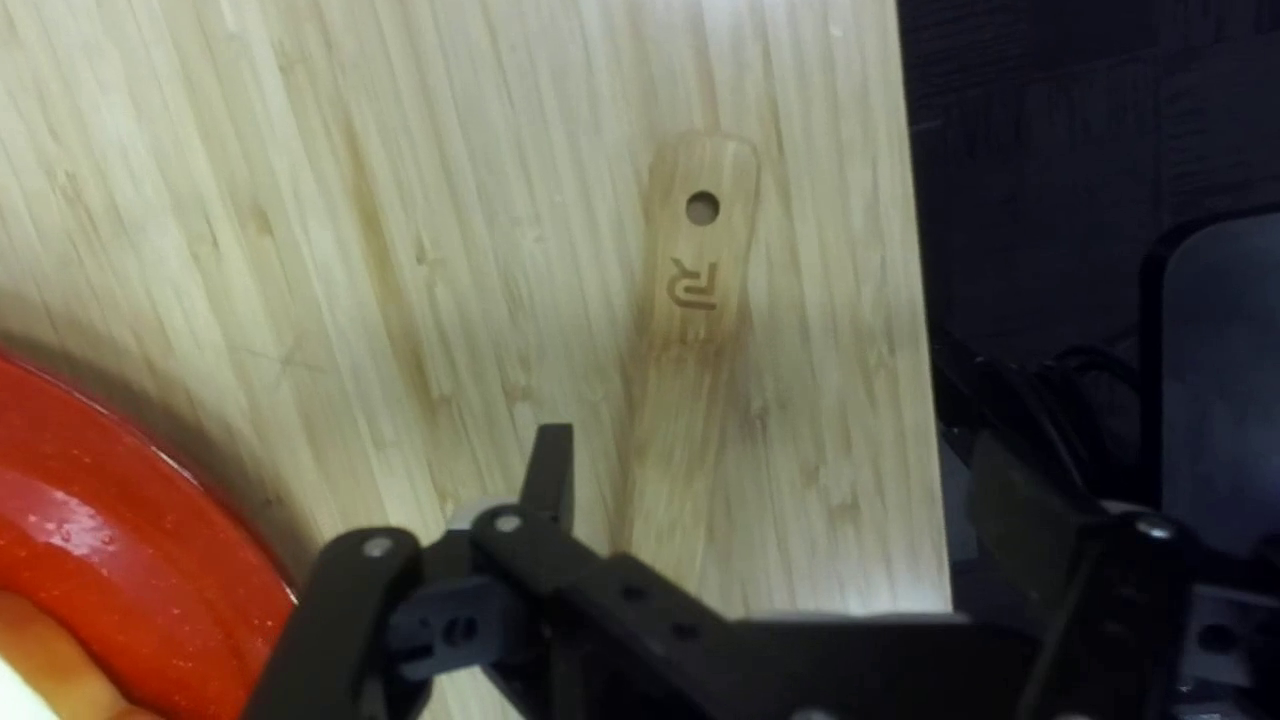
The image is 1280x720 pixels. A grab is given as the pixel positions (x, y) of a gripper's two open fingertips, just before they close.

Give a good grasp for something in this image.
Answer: [[599, 356], [776, 373]]

